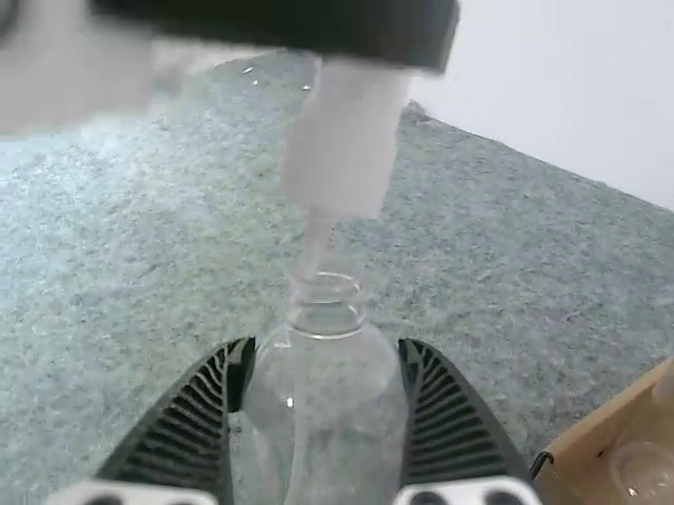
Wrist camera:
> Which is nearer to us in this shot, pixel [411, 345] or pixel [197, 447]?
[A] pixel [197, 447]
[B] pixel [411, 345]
A
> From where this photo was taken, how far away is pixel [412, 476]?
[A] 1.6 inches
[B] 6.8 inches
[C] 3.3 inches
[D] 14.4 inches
C
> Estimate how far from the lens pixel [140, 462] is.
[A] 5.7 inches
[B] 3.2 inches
B
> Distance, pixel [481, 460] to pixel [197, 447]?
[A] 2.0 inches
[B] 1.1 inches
A
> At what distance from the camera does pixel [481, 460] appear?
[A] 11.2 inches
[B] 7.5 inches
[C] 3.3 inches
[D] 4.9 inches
C
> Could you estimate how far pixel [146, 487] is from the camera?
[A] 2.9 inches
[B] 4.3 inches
A
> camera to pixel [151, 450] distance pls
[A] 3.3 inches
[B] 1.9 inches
A
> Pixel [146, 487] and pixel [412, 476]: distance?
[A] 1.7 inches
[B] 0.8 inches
A
